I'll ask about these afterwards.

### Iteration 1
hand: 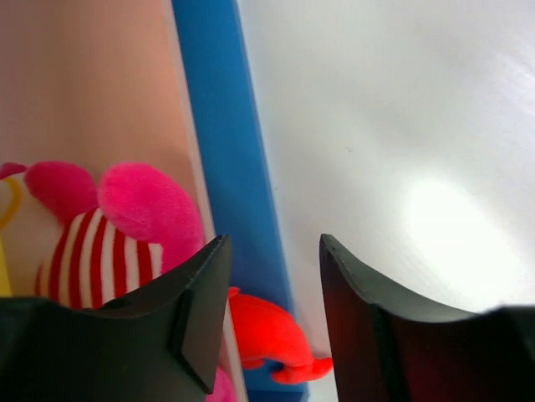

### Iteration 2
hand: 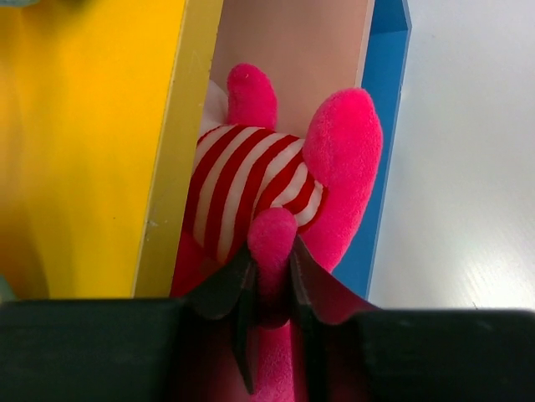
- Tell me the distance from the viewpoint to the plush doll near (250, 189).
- 14.3 centimeters
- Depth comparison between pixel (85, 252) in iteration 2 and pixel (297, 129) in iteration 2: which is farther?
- Pixel (297, 129) in iteration 2
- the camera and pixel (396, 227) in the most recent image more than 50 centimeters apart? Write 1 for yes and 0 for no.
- 0
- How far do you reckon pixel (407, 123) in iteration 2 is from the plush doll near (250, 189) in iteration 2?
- 23.0 centimeters
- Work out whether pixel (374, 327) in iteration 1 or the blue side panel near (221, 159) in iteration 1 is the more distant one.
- The blue side panel near (221, 159) in iteration 1
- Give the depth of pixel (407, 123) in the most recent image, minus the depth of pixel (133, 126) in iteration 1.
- 8.1 centimeters
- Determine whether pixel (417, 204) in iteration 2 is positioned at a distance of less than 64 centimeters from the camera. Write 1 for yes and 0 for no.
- 1
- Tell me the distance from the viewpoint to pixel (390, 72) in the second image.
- 31.5 centimeters
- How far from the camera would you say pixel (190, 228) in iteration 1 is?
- 18.5 centimeters
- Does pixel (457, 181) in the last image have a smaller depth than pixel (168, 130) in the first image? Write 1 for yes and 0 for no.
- 0
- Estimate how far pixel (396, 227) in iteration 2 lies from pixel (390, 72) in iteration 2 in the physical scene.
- 15.0 centimeters
